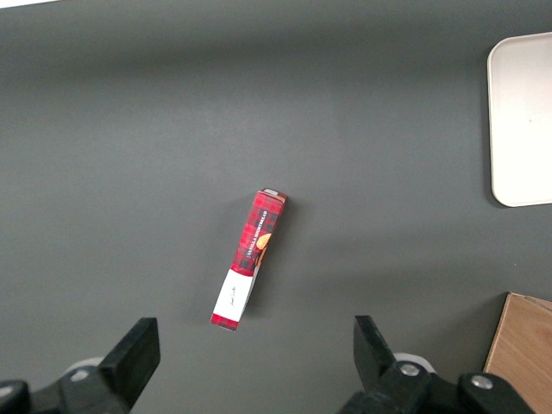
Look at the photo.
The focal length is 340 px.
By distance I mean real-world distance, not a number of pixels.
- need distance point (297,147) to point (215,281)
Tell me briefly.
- Point (297,147) and point (215,281) are 26.8 cm apart.
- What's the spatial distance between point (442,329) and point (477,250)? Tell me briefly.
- The straight-line distance between point (442,329) and point (477,250) is 14.8 cm.
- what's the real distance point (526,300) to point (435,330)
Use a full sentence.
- In the real scene, point (526,300) and point (435,330) are separated by 14.4 cm, point to point.
